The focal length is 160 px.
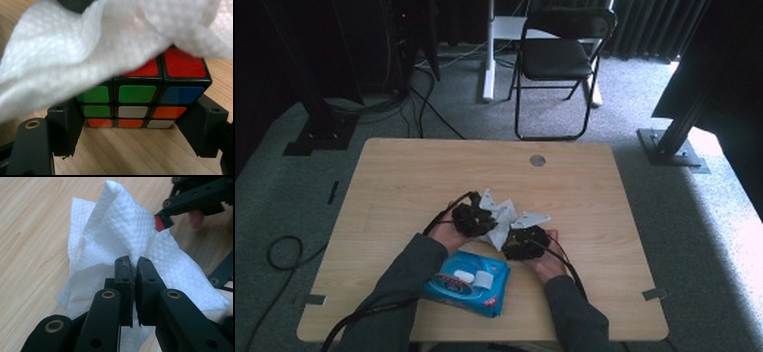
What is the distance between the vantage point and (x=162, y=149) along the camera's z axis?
0.099 m

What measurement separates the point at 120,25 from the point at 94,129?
6.9 cm

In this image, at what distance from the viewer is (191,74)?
0.193 feet

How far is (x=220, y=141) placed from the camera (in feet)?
0.213

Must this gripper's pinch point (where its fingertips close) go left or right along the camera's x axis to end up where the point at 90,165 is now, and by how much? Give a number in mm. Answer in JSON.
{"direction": "left", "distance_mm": 22}

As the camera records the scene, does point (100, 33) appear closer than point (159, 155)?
Yes

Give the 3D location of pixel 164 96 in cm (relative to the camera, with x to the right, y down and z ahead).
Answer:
(2.0, 0.4, 6.5)

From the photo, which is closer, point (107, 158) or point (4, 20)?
point (107, 158)

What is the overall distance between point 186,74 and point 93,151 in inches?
2.84

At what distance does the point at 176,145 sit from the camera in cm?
10.0

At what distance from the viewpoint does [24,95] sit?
0.204 ft

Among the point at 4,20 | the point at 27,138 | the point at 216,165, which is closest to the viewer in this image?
the point at 27,138

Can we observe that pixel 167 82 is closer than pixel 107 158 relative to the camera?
Yes

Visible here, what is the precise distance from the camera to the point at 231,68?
132 millimetres

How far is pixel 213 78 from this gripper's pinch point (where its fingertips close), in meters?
0.074

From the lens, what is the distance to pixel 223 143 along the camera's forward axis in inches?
2.48

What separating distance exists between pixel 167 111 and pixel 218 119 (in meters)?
0.020

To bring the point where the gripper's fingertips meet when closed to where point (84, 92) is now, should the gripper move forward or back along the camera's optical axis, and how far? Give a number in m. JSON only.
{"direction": "back", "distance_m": 0.048}

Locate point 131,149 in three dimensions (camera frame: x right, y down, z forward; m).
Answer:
(0.009, 0.039, 0.099)

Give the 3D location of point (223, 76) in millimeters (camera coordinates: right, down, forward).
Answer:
(86, -9, 128)

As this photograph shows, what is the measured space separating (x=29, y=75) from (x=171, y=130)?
90 millimetres

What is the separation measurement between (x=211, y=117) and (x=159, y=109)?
0.021 m

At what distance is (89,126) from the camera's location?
107mm

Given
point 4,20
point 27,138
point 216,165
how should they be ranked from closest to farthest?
point 27,138 → point 216,165 → point 4,20

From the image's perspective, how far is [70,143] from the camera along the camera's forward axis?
0.217ft

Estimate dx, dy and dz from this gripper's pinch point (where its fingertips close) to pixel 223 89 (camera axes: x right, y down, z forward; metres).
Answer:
(0.075, -0.005, 0.009)
